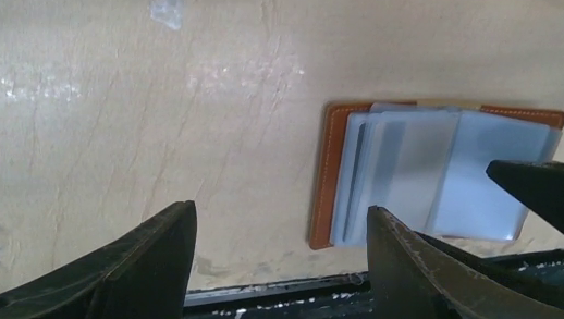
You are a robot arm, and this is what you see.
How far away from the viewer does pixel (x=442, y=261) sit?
Roughly 9.5 cm.

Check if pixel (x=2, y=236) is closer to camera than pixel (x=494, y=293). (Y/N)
N.

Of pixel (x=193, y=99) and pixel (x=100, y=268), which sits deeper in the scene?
Pixel (x=193, y=99).

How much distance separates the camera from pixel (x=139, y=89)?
Roughly 23.6 cm.

